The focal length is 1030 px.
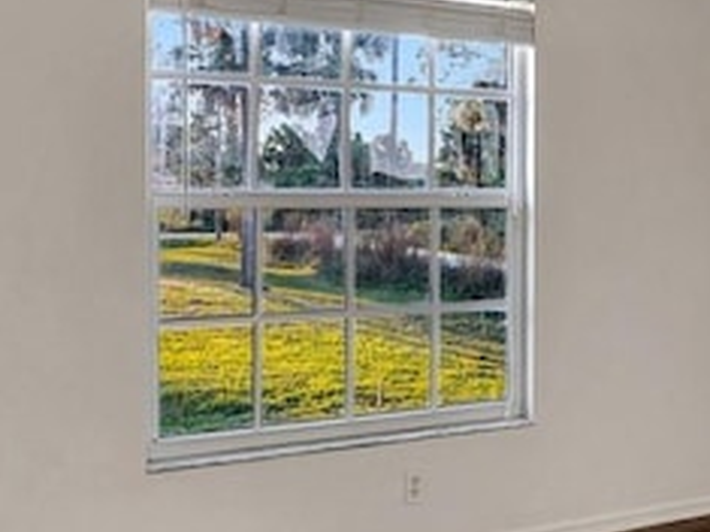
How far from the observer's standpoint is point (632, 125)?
149 inches

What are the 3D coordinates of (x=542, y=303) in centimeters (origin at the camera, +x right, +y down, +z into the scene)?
(69, 14, 369)

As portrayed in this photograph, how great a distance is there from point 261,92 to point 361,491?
1.36m

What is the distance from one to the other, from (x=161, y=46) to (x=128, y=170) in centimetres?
43

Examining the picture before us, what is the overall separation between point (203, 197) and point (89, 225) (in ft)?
1.24

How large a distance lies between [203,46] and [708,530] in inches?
99.4

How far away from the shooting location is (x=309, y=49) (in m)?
3.50

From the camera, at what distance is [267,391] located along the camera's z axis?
3.52 metres

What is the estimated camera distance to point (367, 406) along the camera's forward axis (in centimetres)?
364

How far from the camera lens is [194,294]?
3431 mm

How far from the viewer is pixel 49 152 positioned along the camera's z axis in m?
3.14

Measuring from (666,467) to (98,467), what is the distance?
2.08 metres

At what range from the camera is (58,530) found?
3.19 metres

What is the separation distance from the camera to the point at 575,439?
376 centimetres

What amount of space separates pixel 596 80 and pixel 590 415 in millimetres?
1259

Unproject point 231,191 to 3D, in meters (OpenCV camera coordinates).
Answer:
(-0.38, -0.24, 3.44)

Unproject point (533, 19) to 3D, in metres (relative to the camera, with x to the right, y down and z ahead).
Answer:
(0.64, -0.88, 3.62)

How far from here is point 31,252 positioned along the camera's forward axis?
313 cm
